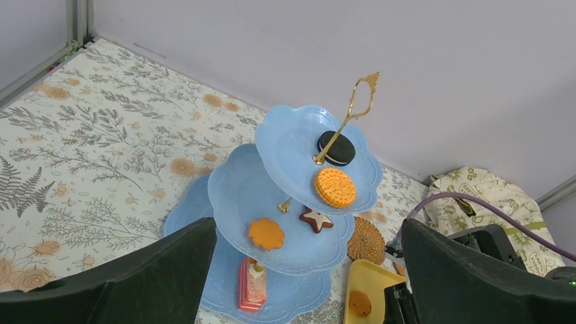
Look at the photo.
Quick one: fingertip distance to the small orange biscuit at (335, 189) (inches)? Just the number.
7.5
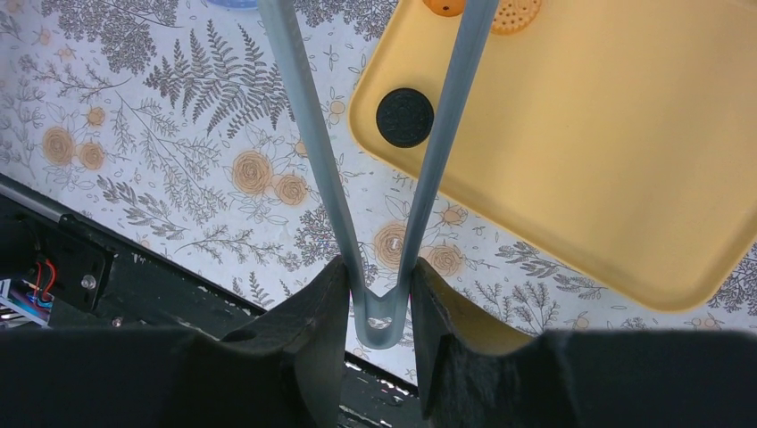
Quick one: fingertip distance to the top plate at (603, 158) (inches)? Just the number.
9.0
